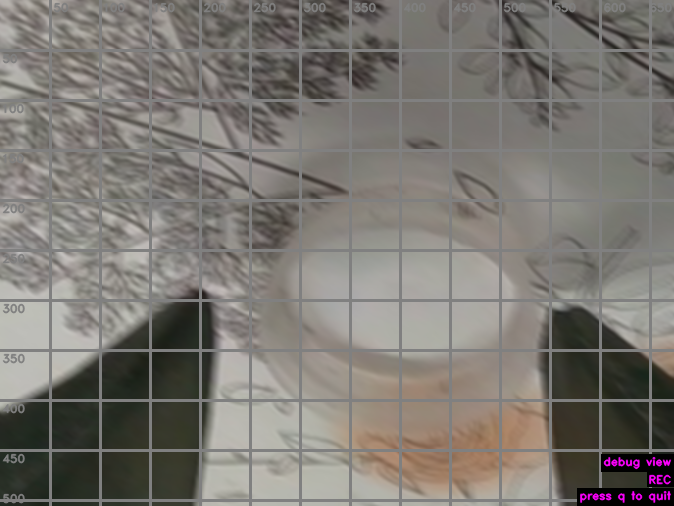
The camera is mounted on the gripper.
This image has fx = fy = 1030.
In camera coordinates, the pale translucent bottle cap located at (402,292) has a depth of 6.1 inches.
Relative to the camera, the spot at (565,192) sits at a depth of 5.7 inches.
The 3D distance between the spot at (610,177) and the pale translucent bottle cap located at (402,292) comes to 1.4 inches.
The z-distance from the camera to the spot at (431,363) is 6.4 inches.
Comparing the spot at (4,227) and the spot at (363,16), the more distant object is the spot at (4,227).
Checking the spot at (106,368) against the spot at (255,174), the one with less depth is the spot at (106,368).
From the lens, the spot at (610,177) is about 5.6 inches away.
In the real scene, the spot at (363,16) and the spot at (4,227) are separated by 2.6 inches, point to point.
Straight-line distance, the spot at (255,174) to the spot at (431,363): 1.6 inches.
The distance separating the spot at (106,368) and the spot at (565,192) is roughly 2.7 inches.
